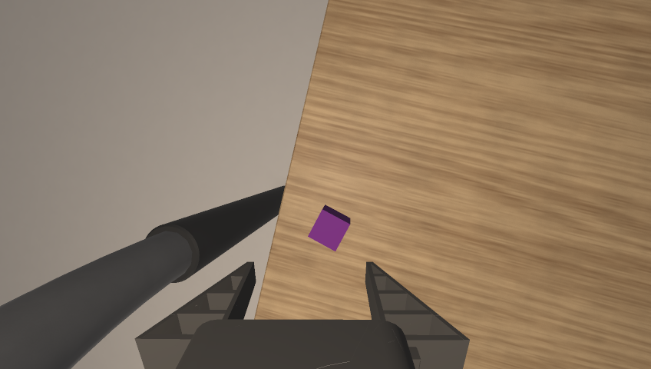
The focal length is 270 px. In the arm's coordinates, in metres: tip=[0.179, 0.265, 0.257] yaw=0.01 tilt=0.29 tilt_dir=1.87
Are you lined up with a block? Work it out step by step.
Block: at (329, 227)
Where the gripper would land: (334, 207)
Error right in the image ≈ -0.004 m
Error up in the image ≈ -0.020 m
Image right, in the arm's axes = (cos(yaw), sin(yaw)) = (cos(0.01), sin(0.01)) = (1.000, 0.010)
Image up, in the arm's axes = (-sin(yaw), cos(yaw)) = (-0.010, 1.000)
Move = error right × image right + error up × image up = -0.004 × (1.000, 0.010) + (-0.020) × (-0.010, 1.000) = (-0.004, -0.020) m
Goal = tip + move = (0.179, 0.265) + (-0.004, -0.020) = (0.175, 0.245) m
Distance to move = √((-0.004)² + (-0.020)²) = 0.02040 m
Lined up (within 0.02 m)? 0.02040 ≥ 0.02, so no
